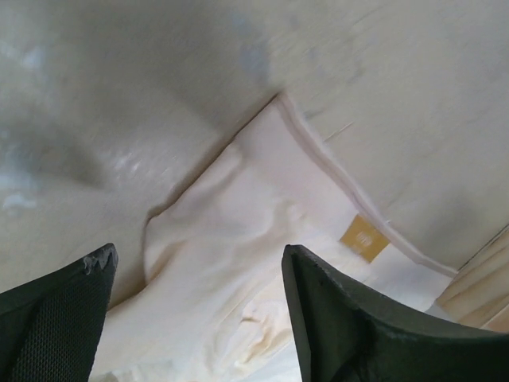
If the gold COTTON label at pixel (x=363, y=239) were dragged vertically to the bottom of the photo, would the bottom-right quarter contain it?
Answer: yes
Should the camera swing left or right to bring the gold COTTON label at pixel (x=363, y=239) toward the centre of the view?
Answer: right
